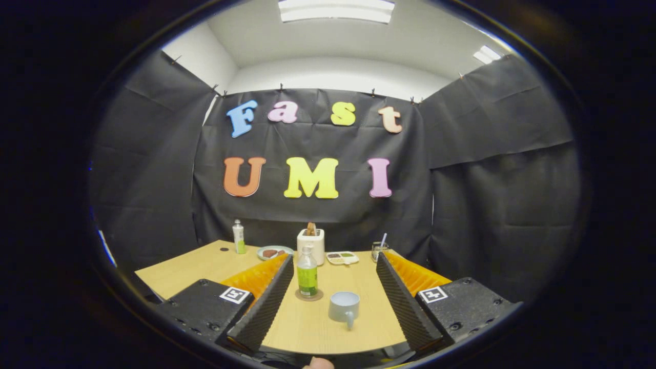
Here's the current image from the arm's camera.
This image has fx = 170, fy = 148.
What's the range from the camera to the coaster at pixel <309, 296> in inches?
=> 16.5 inches
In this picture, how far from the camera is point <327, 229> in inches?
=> 39.8 inches
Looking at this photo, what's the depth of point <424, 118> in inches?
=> 44.7 inches
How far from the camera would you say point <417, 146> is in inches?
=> 44.8 inches
